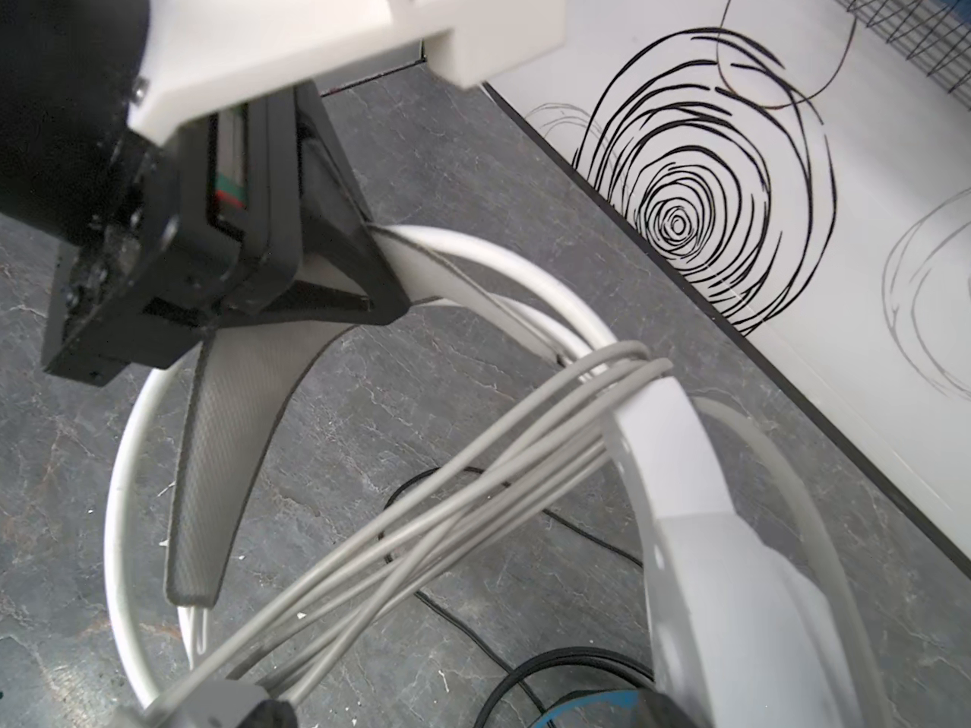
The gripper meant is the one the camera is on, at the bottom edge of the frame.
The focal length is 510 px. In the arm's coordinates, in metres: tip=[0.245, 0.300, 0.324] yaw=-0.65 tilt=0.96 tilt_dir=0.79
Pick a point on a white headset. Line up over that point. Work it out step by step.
White headset: pixel (689, 482)
Where the gripper would land: (382, 716)
Gap right in the image ≈ 0.054 m
Gap up in the image ≈ 0.045 m
Image right, in the arm's axes = (cos(yaw), sin(yaw)) = (cos(-0.65), sin(-0.65)) = (0.796, -0.605)
Image up, in the arm's axes = (-sin(yaw), cos(yaw)) = (0.605, 0.796)
Move = gap right × image right + gap up × image up = 0.054 × (0.796, -0.605) + 0.045 × (0.605, 0.796) = (0.070, 0.003) m
New position = tip + move = (0.245, 0.300) + (0.070, 0.003) = (0.315, 0.303) m
Length of the move = √(0.070² + 0.003²) = 0.070 m
Lined up to begin with (within 0.02 m)? 0.070 ≥ 0.02, so no
